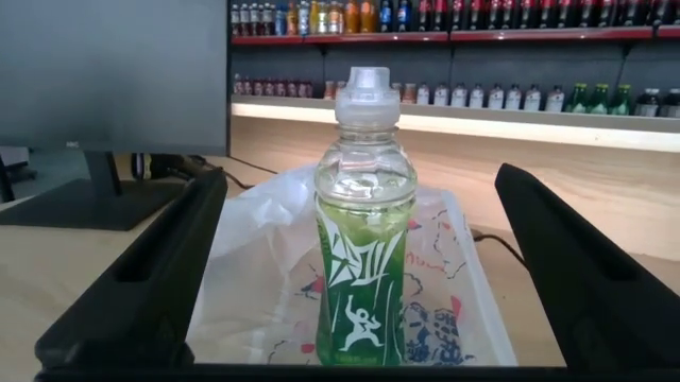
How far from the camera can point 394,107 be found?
0.176 m

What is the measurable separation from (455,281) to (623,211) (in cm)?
31.8

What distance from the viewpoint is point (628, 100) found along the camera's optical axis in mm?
1671

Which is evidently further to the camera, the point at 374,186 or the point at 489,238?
the point at 489,238

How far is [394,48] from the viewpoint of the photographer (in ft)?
6.904

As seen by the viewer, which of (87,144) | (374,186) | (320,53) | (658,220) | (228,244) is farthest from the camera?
(320,53)

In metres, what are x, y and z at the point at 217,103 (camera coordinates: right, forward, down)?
(-0.194, 0.557, -0.142)

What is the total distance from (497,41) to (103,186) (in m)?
1.941

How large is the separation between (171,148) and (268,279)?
35.0cm

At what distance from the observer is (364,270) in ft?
0.623

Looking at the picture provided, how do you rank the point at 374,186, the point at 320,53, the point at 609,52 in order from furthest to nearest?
the point at 320,53
the point at 609,52
the point at 374,186

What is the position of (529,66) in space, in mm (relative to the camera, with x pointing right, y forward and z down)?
(1052, 1907, -693)

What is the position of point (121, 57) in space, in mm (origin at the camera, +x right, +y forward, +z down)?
(-360, 573, -223)

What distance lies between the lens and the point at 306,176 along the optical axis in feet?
1.120

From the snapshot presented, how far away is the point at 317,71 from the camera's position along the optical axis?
2.270 m

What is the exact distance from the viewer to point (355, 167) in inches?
7.04

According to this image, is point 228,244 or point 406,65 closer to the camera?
point 228,244

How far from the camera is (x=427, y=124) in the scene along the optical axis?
492mm

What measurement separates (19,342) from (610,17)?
7.042ft

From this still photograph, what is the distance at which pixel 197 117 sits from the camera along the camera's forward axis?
0.568 meters

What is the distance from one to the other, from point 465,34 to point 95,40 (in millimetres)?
1633

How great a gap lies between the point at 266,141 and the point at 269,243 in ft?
1.448
